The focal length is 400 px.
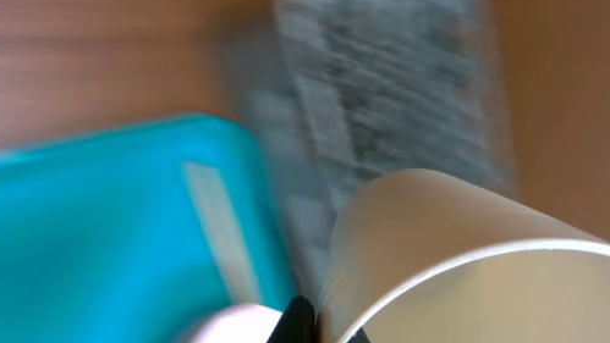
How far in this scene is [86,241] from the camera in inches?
10.83

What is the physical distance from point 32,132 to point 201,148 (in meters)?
0.122

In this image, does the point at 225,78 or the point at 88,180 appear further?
the point at 225,78

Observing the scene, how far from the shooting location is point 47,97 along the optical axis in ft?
0.860

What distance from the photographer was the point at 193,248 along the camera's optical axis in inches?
13.54

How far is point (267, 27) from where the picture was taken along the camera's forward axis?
0.301m

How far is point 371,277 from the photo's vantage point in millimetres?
76

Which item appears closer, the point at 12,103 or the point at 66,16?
the point at 12,103

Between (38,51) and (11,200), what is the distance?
9.6cm

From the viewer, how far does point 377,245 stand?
0.088 meters

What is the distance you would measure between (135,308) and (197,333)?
0.166 ft

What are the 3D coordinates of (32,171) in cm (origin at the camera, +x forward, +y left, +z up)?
(25.2, 17.0, 0.0)

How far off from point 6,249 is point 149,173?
0.343 ft

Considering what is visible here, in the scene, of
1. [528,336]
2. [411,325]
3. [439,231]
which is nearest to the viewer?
[439,231]

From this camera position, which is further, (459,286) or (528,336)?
(459,286)

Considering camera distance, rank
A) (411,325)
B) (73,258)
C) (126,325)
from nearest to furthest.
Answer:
(411,325) → (73,258) → (126,325)

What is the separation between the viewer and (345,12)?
41.5cm

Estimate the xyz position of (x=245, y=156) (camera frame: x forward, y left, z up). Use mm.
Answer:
(352, 52, 13)

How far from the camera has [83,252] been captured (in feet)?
0.896

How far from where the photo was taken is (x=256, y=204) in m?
0.361

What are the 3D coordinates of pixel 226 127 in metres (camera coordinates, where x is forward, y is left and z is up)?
(0.346, 0.067, 0.038)

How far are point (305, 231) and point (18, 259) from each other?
0.687ft

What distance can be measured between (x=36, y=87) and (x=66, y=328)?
0.158m
